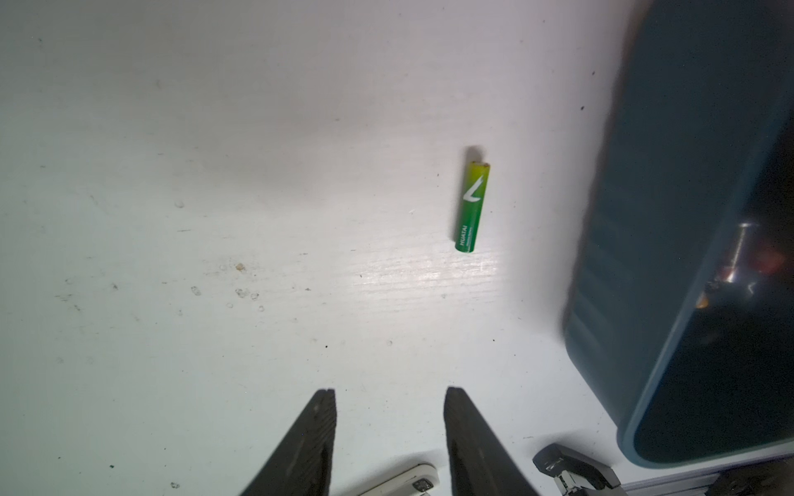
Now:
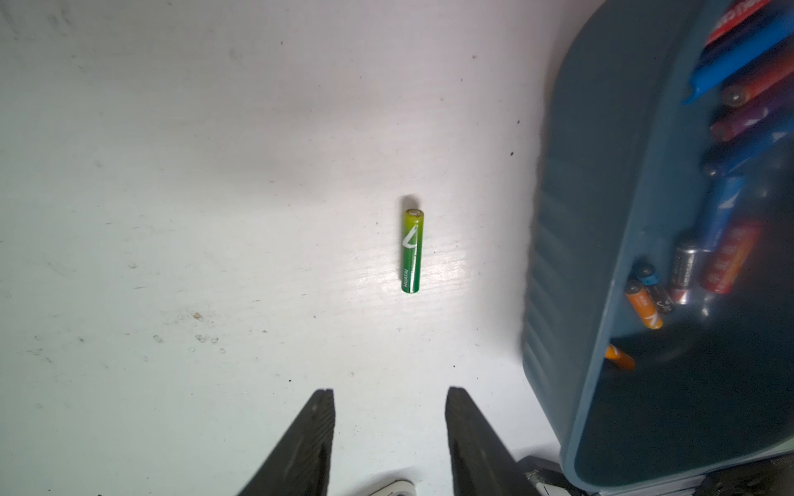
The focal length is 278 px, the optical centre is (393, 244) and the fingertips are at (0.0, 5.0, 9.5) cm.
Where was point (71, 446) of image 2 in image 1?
[88, 408]
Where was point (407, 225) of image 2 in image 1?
[470, 178]
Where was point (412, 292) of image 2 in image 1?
[467, 251]
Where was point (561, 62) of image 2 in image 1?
[644, 15]
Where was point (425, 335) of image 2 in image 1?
[470, 304]
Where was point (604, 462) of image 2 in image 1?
[655, 440]
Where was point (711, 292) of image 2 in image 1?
[756, 272]
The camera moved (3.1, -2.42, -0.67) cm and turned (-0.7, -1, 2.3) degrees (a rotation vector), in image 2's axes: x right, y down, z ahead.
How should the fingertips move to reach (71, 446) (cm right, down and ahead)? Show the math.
Same point in image 1: (88, 408)
Lens distortion: small
Without the rotation = (88, 408) rotated by (0.7, 1, -2.3) degrees = (107, 412)
Parallax in x = 107 - 71 = 36 px
Pixels from centre = 107 - 393 = -286 px
Depth = (focal length * move right - pixels from centre * move ahead) / parallax = (278 * 3.1 - (-286) * (-0.67)) / 36 = (861.8 - 191.62) / 36 = 670.18 / 36 = 18.6 cm
Right of the camera ≈ -21.7 cm
Down from the camera ≈ 12.7 cm
From the fingertips = (right, down, depth) - fingertips = (-21.7, 12.7, 18.6) - (0.0, 5.0, 9.5) = (-21.7, 7.7, 9.1) cm
Between the fingers? no
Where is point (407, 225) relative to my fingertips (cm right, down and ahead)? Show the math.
Same point in image 1: (470, 178)
Lens distortion: small
Without the rotation = (470, 178) rotated by (0.7, 1, -2.3) degrees = (473, 171)
Parallax in x = 473 - 407 = 66 px
Pixels from centre = 473 - 393 = 80 px
Depth = (focal length * move right - pixels from centre * move ahead) / parallax = (278 * 3.1 - 80 * (-0.67)) / 66 = (861.8 - (-53.6)) / 66 = 915.4 / 66 = 13.9 cm
Right of the camera = (x - centre x) * depth / focal length = (407 - 393) * 13.9 / 278 = 0.7 cm
Down from the camera = (y - centre y) * depth / focal length = (225 - 244) * 13.9 / 278 = -1.0 cm
From the fingertips = (right, down, depth) - fingertips = (0.7, -1.0, 13.9) - (0.0, 5.0, 9.5) = (0.7, -6.0, 4.4) cm
Between the fingers? no
